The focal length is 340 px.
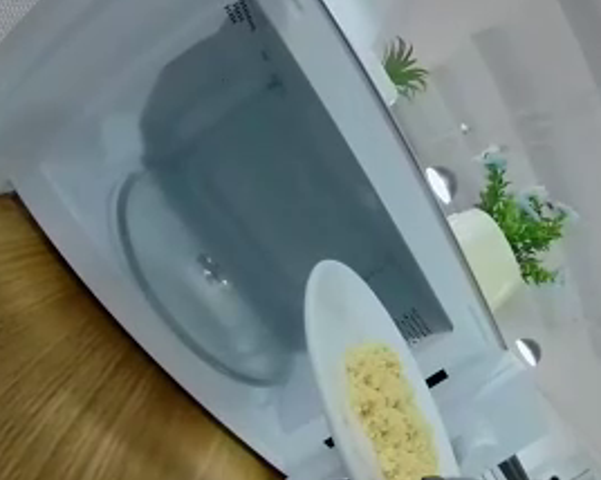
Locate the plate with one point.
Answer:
[335,321]

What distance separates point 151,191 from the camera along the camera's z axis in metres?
0.332

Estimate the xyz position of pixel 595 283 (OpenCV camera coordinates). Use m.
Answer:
(4.009, 0.426, 3.545)

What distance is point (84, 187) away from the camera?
9.89 inches

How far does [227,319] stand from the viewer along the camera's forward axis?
0.312 metres

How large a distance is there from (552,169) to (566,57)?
1447 mm

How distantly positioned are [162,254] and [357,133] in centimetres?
17.9

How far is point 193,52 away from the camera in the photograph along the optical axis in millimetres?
248

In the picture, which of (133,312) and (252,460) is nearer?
(133,312)

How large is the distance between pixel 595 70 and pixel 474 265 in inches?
138.06

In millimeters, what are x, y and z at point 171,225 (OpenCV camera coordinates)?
(-120, -16, 326)

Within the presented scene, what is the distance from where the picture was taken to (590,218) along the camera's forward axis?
10.532ft

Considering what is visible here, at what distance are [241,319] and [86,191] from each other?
0.172 meters

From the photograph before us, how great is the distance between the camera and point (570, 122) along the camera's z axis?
2.886 meters

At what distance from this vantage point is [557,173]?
136.12 inches

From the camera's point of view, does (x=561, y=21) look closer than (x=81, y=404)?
No

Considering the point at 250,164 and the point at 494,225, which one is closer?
the point at 494,225

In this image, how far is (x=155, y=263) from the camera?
0.876 ft
